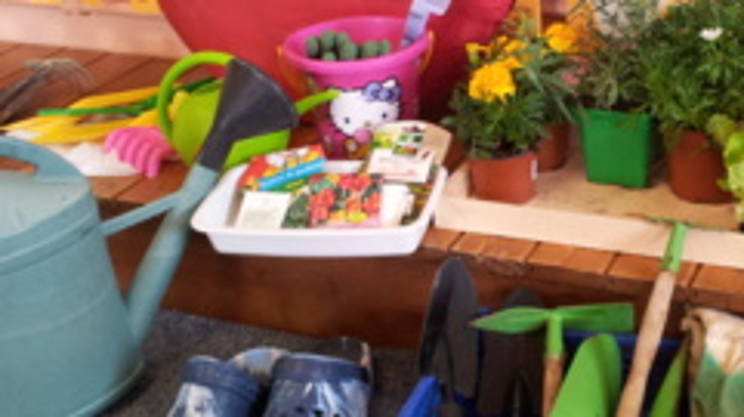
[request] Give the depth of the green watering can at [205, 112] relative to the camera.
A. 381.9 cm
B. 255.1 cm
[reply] B
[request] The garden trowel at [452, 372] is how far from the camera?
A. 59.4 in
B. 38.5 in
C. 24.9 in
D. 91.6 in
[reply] D
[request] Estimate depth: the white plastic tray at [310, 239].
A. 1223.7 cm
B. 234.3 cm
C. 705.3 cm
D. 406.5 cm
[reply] B
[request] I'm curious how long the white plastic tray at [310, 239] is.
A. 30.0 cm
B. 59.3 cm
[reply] A
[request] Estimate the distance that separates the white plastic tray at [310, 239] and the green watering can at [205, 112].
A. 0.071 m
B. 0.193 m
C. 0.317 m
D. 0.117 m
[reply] C
